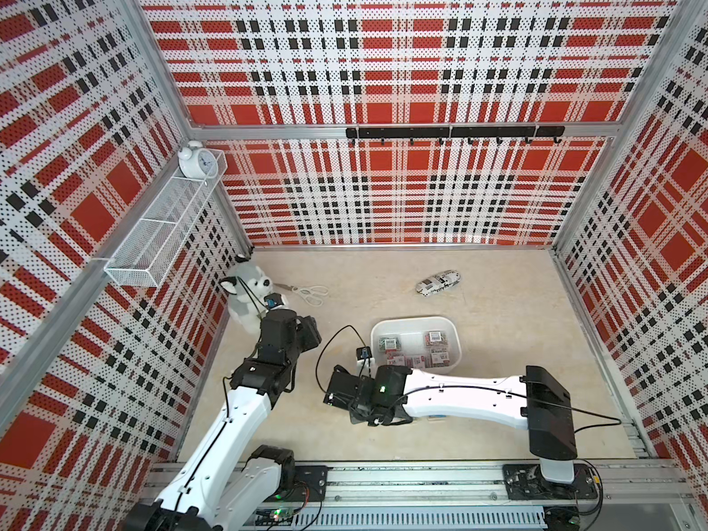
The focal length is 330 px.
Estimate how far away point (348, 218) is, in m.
1.209
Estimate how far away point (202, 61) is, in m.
0.798
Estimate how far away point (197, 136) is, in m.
0.911
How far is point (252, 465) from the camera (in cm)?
61.9
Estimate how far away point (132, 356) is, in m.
0.723
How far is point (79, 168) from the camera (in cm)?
60.3
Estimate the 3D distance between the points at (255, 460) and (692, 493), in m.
0.951
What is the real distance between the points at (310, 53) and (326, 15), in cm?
8.6
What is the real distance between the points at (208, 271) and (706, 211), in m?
1.295
